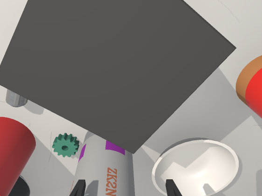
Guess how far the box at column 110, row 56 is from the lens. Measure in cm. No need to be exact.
8 centimeters
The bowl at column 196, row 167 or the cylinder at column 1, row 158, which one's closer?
The cylinder
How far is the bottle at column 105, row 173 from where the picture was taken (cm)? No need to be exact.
13 centimeters
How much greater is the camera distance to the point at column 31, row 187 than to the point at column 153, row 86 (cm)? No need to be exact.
13 centimeters
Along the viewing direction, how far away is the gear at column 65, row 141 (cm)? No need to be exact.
18 centimeters
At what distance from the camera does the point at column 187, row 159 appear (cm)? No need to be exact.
21 centimeters
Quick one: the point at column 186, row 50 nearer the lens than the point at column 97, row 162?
Yes
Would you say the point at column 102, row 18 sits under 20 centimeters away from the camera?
Yes
